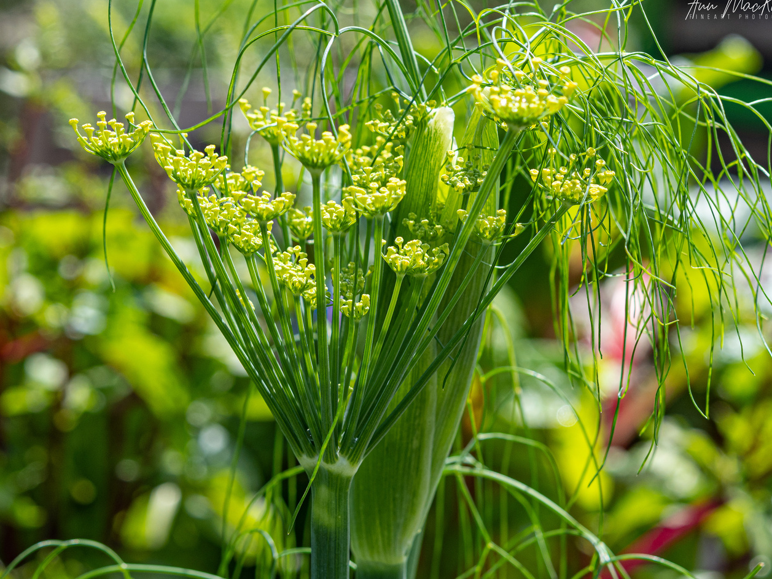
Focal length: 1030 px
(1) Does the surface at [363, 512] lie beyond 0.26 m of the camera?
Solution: No.
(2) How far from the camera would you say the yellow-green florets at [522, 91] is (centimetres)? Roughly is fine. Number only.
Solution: 14
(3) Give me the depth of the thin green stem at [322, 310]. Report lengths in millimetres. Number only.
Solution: 148
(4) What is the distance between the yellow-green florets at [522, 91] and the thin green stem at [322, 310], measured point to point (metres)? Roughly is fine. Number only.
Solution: 0.04
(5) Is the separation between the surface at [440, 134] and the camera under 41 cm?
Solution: Yes.
